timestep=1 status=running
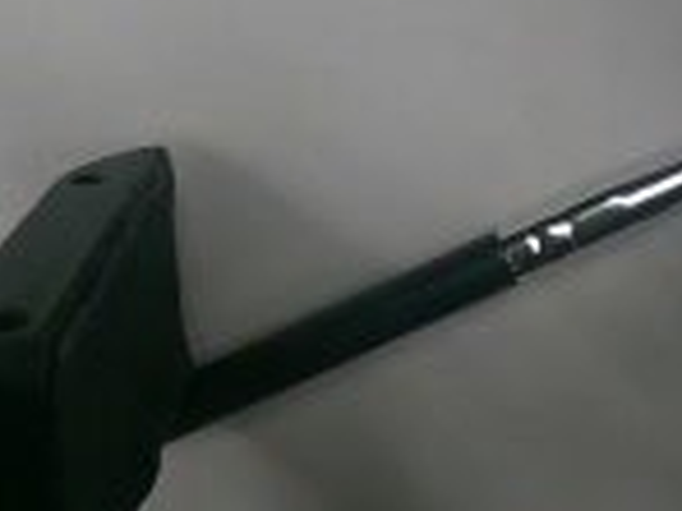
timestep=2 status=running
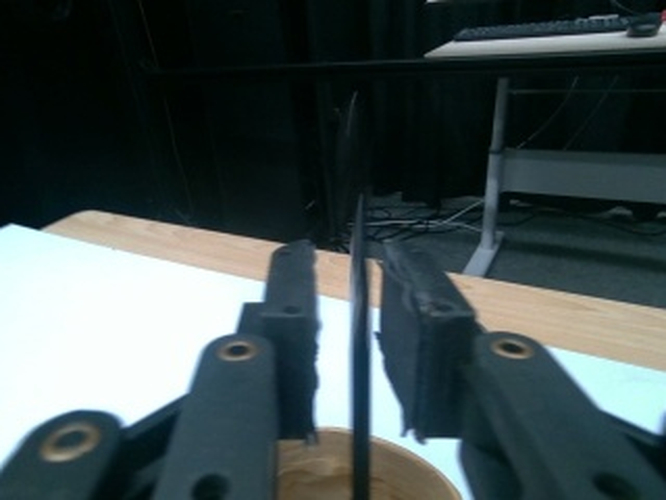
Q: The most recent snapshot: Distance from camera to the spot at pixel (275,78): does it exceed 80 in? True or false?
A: false
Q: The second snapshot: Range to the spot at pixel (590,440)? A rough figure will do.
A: around 2 in
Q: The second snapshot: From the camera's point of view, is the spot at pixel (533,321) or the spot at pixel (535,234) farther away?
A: the spot at pixel (535,234)
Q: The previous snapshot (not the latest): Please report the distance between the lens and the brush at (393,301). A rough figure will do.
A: around 4 in
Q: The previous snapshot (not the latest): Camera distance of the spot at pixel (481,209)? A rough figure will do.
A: around 4 in
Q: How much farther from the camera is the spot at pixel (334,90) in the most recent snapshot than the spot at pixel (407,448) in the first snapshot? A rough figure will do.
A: 52 in
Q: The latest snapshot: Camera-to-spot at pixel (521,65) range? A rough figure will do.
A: around 34 in
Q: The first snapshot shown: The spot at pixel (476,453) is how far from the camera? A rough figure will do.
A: around 4 in
